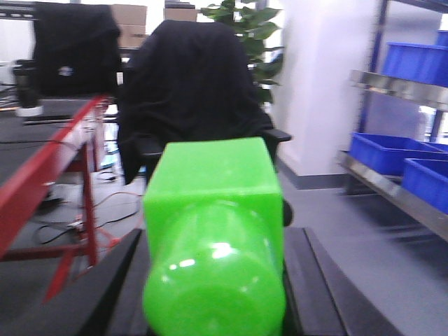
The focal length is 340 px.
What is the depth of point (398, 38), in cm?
214.2
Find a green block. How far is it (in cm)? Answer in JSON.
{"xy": [212, 201], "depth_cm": 8.7}
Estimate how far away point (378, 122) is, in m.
2.332
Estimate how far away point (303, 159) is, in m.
2.355
